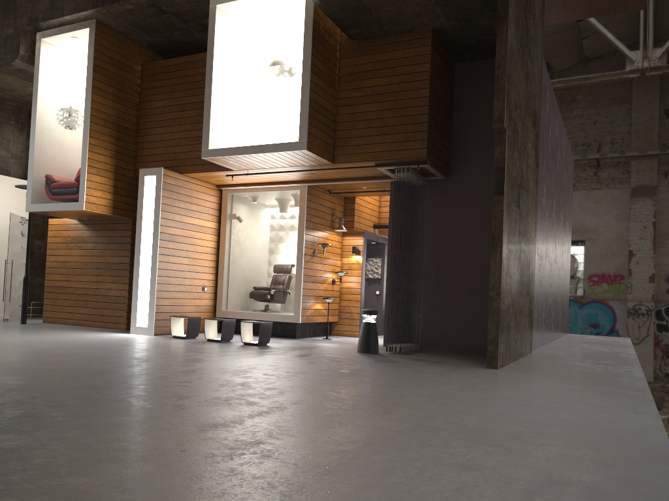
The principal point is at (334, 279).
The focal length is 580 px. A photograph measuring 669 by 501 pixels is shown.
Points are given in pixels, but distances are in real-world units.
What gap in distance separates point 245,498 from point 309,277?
907 cm

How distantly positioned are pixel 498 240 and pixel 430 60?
3.18m

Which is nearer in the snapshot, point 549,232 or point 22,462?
point 22,462

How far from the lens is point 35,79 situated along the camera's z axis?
11241 millimetres

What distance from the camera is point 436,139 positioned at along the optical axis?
9.35 meters

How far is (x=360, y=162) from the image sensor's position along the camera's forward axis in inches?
369

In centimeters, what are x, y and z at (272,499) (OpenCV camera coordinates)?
(-26, 93, 244)

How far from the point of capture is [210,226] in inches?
467

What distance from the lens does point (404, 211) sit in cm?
934

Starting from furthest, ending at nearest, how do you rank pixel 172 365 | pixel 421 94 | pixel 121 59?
pixel 121 59, pixel 421 94, pixel 172 365

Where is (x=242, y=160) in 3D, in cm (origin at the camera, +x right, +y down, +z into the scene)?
(-154, -199, 962)

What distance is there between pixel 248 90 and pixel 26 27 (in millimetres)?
4580

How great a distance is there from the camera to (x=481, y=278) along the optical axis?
32.2 ft

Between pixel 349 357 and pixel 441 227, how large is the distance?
3237 millimetres

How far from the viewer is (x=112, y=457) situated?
9.61 feet

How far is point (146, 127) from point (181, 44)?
1.81 m

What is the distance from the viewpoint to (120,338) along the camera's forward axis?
958 centimetres

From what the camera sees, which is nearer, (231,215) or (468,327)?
(468,327)

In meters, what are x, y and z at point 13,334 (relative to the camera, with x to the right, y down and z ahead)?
(-5.21, 0.90, 9.38)

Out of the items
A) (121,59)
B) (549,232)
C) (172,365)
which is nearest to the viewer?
(172,365)

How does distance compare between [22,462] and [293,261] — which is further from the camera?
[293,261]

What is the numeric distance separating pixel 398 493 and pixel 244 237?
10.5m

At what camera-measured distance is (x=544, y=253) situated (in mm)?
12429
